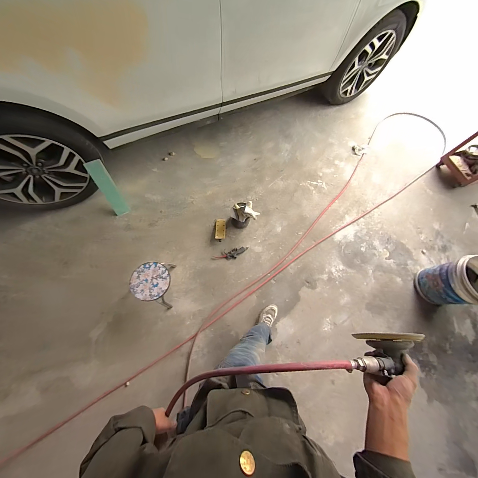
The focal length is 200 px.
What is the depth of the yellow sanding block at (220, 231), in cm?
160.2
